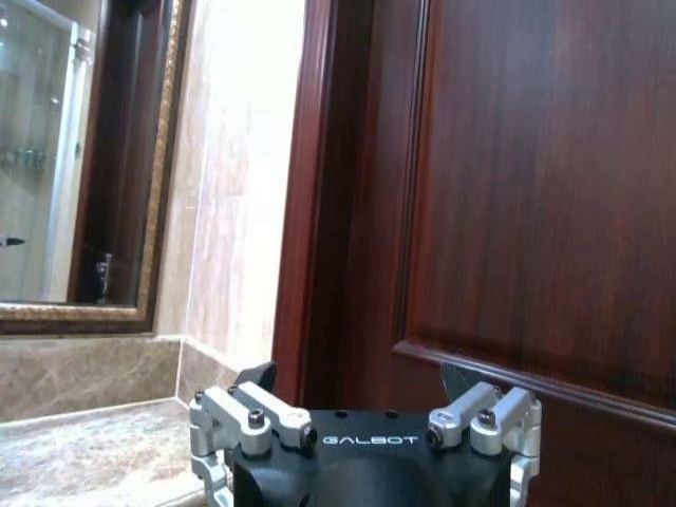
How far back from the lens is the door at [539, 190]?
A. 114.5 centimeters B. 75.2 centimeters C. 49.4 centimeters D. 174.2 centimeters
C
Depth reading at pixel [548, 266]?
A. 14.7 centimeters B. 47.8 centimeters C. 26.5 centimeters
B
Please report the distance between the lens and pixel [382, 219].
A. 33.3 centimeters B. 16.8 centimeters C. 8.4 centimeters D. 66.2 centimeters
D
